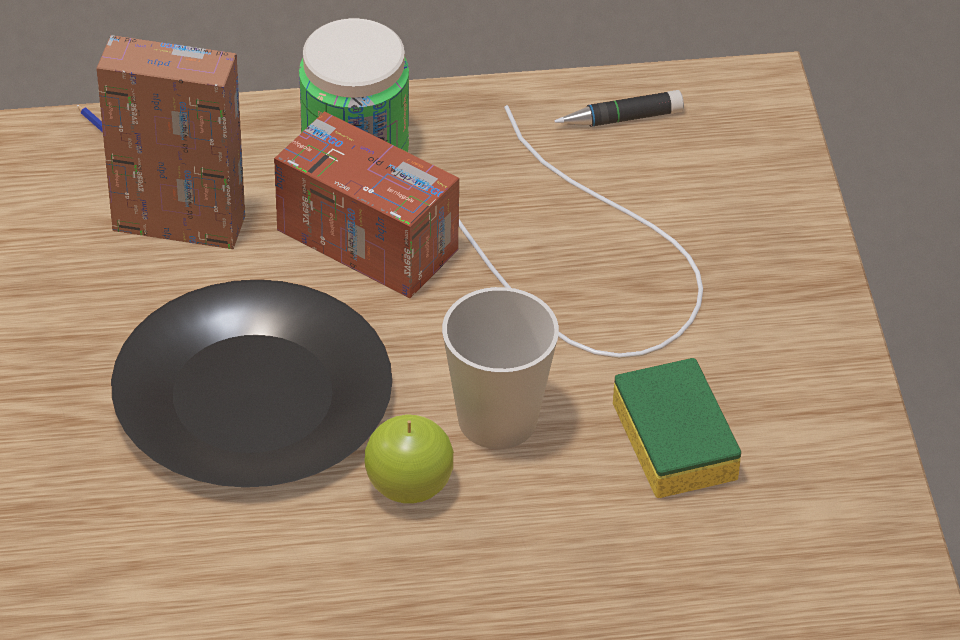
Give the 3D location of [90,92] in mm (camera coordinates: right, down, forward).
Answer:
(-465, -271, 3665)

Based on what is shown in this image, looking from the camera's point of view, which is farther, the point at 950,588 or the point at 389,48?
the point at 389,48

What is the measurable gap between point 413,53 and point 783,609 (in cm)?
177.7

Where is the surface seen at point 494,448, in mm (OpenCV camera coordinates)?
(10, 89, 2137)

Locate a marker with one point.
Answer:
[626, 109]

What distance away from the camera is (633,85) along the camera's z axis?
239.9 centimetres

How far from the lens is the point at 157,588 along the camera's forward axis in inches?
80.64

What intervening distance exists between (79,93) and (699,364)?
1.626 meters

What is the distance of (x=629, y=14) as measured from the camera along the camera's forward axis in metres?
3.779

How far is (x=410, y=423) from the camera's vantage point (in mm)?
2065

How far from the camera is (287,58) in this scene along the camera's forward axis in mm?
3712

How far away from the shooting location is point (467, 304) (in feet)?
6.931

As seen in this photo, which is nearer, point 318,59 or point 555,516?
point 555,516

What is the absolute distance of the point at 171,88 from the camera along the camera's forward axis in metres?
2.160

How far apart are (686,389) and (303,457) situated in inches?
10.64

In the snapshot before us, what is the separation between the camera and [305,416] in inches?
84.66

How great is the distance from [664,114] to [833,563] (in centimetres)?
45.0

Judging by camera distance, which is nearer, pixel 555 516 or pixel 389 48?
pixel 555 516
